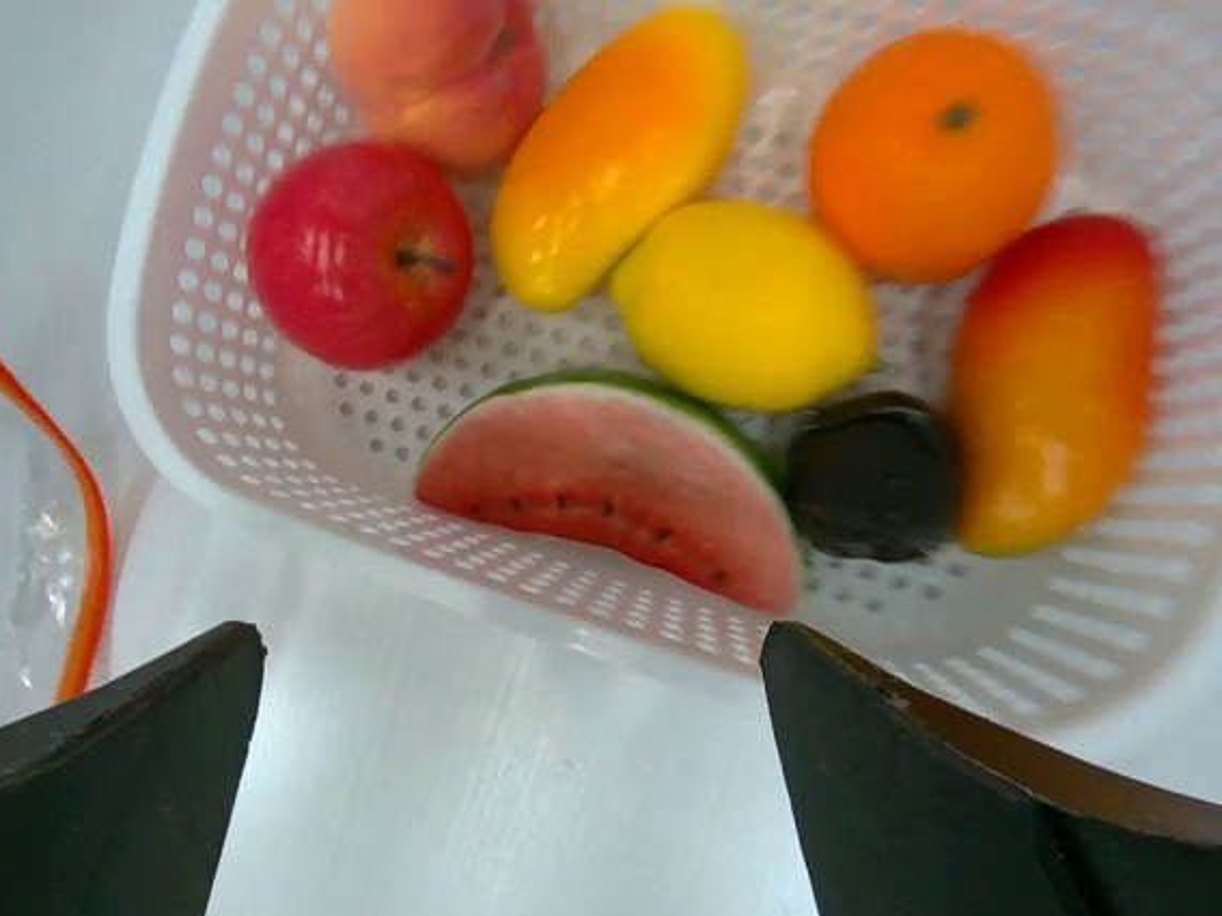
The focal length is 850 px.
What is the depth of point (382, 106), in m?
0.287
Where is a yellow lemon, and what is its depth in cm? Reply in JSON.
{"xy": [744, 307], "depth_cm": 26.9}
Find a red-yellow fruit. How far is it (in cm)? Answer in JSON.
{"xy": [1057, 339], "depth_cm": 25.7}
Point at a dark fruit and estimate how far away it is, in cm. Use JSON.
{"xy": [873, 479], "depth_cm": 26.6}
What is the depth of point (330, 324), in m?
0.289
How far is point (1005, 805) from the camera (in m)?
0.076
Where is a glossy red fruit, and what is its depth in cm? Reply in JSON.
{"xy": [363, 242], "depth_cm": 27.9}
